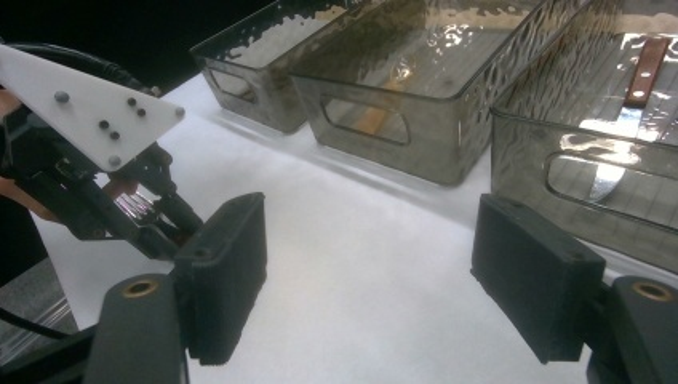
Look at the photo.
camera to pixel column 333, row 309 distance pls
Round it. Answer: Pixel column 333, row 309 sits about 22 centimeters away.
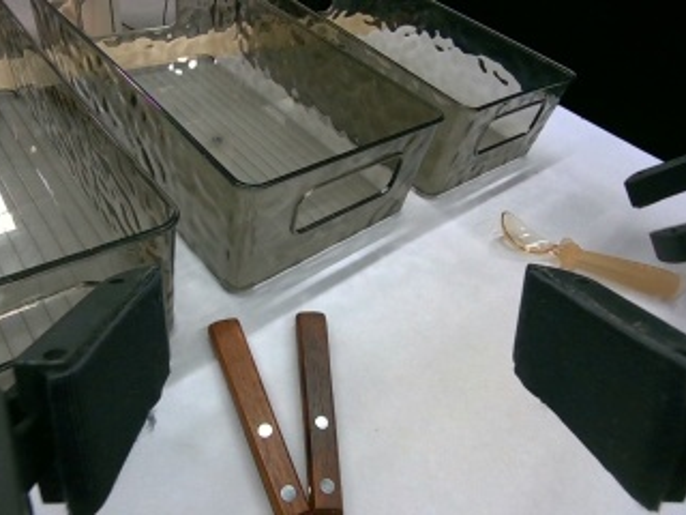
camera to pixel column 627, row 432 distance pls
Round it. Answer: Pixel column 627, row 432 sits about 7 centimeters away.
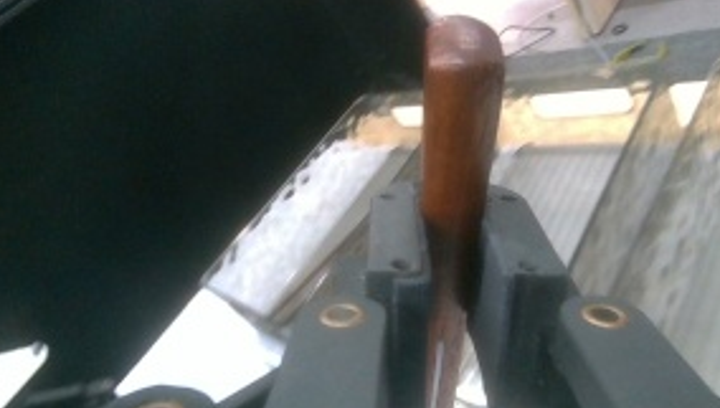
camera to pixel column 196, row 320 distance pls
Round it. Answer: Pixel column 196, row 320 sits about 62 centimeters away.
